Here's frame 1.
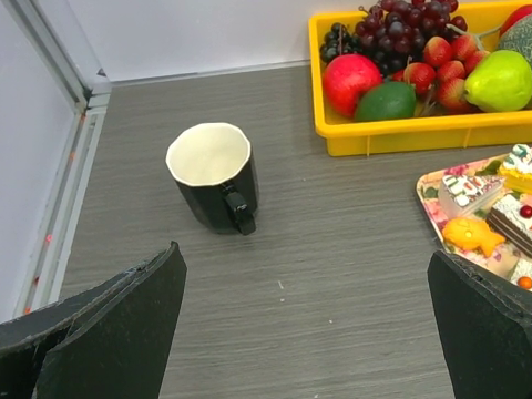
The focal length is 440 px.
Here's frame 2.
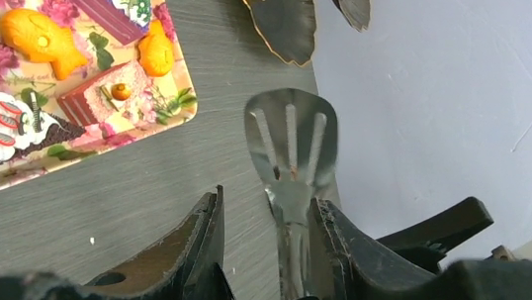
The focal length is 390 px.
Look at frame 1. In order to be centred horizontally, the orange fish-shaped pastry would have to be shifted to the left.
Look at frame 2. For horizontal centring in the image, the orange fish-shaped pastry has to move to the right.
